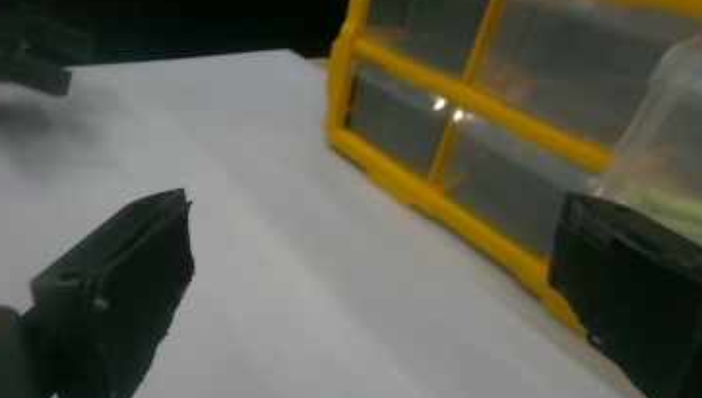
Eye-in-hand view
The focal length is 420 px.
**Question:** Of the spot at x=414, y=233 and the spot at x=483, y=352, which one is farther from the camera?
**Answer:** The spot at x=414, y=233.

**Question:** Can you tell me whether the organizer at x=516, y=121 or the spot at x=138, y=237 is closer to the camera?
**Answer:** The spot at x=138, y=237.

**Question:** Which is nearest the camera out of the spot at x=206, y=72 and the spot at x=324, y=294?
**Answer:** The spot at x=324, y=294.

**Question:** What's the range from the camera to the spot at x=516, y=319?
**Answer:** About 0.309 m.

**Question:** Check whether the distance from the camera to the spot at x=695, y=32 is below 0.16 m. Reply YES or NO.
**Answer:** NO.

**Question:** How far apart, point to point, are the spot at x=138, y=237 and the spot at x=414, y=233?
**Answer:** About 0.308 m.

